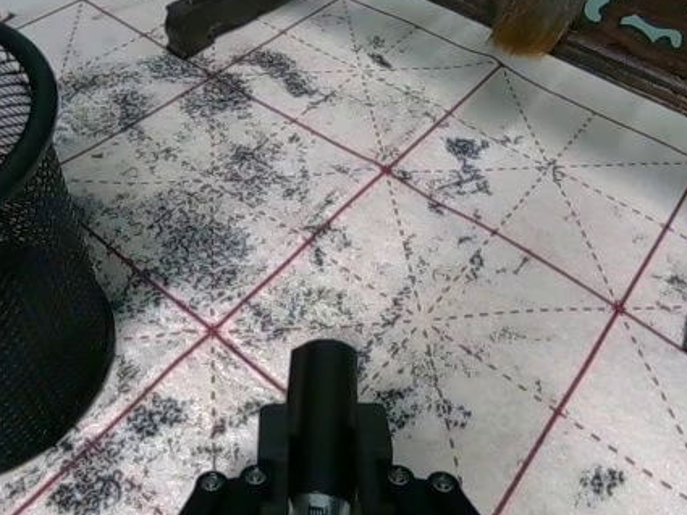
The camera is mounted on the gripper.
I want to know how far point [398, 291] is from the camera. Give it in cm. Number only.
22.4
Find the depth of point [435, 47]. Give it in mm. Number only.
318
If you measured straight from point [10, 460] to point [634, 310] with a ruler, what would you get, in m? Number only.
0.204
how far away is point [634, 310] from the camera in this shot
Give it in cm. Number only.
22.8
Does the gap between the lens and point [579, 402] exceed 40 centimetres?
nope
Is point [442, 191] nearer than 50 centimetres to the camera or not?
yep
